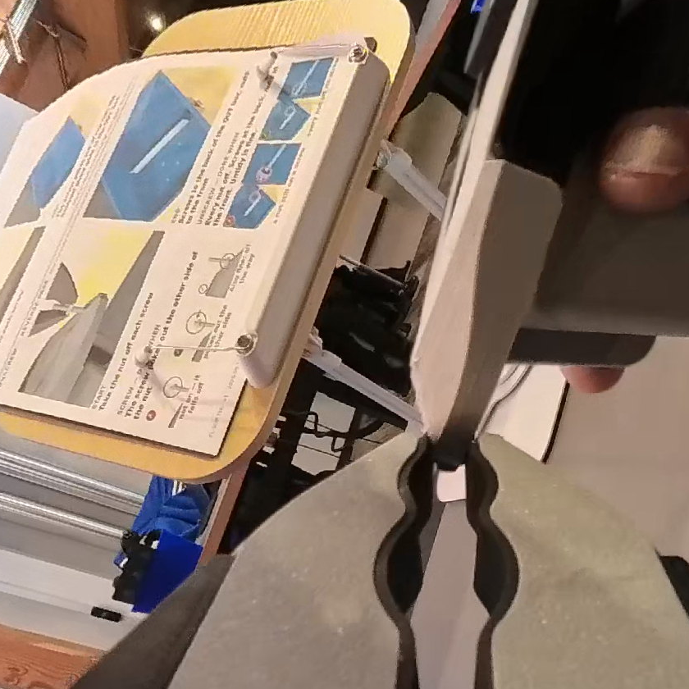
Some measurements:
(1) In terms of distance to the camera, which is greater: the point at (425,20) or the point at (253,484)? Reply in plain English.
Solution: I'd go with the point at (425,20).
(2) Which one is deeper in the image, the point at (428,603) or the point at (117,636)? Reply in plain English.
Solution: The point at (117,636) is further away.
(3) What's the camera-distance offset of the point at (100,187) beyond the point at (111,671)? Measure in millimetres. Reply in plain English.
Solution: That's about 465 mm.
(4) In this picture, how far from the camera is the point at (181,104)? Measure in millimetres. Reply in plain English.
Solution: The camera is 538 mm from the point at (181,104).
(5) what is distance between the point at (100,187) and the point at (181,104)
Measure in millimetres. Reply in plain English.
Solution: They're about 82 mm apart.
